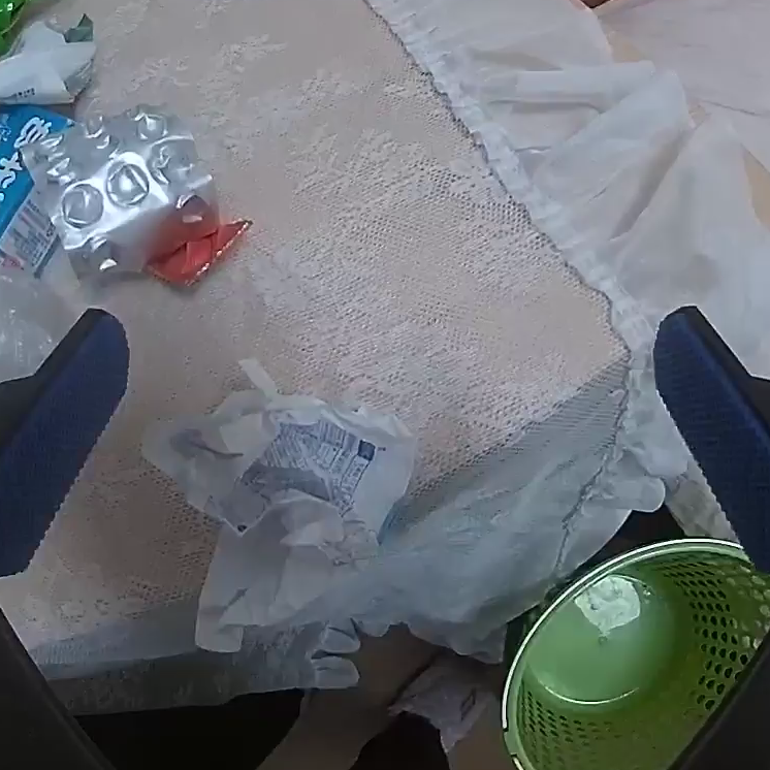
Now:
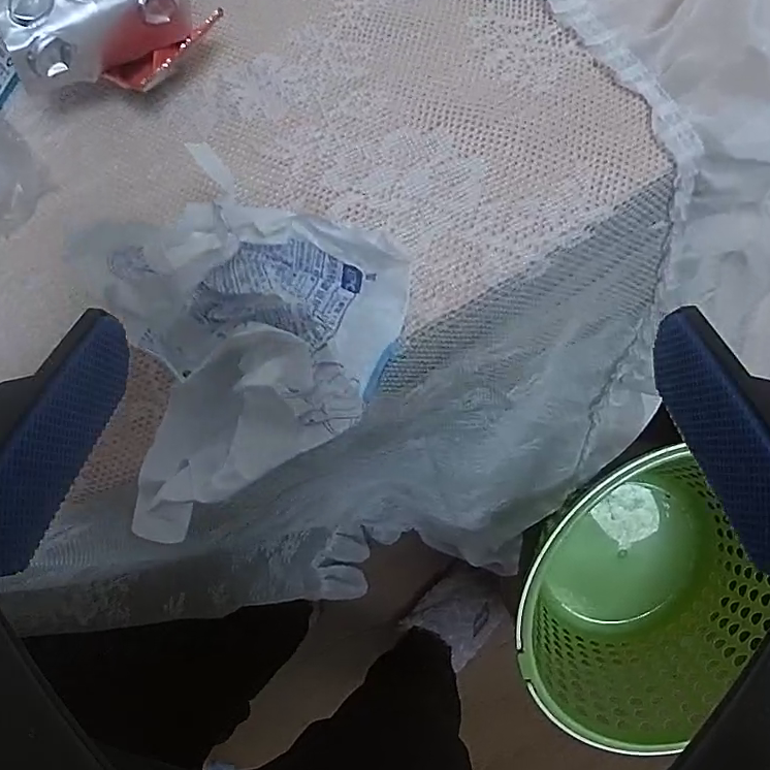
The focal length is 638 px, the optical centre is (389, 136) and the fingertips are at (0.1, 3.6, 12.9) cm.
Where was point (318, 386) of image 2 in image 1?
[346, 538]
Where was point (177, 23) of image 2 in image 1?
[208, 221]
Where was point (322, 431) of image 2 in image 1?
[349, 569]
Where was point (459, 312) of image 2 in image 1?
[452, 473]
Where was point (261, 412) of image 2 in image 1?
[304, 559]
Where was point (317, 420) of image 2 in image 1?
[345, 561]
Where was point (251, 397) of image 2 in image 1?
[297, 550]
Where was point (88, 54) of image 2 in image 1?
[133, 251]
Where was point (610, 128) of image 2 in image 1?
[576, 322]
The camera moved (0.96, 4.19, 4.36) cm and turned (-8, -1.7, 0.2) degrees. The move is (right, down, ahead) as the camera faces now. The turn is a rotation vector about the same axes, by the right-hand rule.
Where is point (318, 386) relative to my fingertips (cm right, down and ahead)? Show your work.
Match in image 1: (346, 538)
Lens distortion: large, but it mostly cancels out here
Corrected for the turn = (346, 538) rotated by (8, 1.7, -0.2) degrees = (369, 423)
Disparity in x = 369 − 318 = 51 px
Pixels from centre = 369 − 389 = -20 px
Depth = (focal length × move right − pixels from centre × move ahead) ÷ disparity = (638 × 0.96 − (-20) × 4.36) ÷ 51 = (612.48 − (-87.2)) ÷ 51 = 699.68 ÷ 51 = 13.7 cm
Right of the camera ≈ -1.6 cm
Down from the camera ≈ 5.7 cm
Offset = (right, down, depth) − fingertips = (-1.6, 5.7, 13.7) − (0.1, 3.6, 12.9) = (-1.7, 2.1, 0.8) cm
Between the fingers? no
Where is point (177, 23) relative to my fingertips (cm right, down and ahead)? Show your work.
Match in image 1: (208, 221)
Lens distortion: too large to triangulate
Estimated depth ≈ 22.7 cm
Right of the camera ≈ -8.0 cm
Down from the camera ≈ -4.2 cm
Offset = (right, down, depth) − fingertips = (-8.0, -4.2, 22.7) − (0.1, 3.6, 12.9) = (-8.1, -7.8, 9.8) cm
Between the fingers? no
